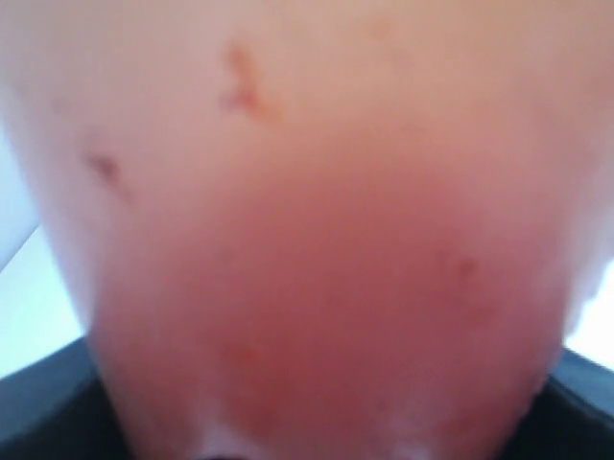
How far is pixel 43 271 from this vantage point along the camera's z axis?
1.226 feet

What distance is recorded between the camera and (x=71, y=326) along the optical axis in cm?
33.7

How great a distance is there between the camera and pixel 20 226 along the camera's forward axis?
375mm
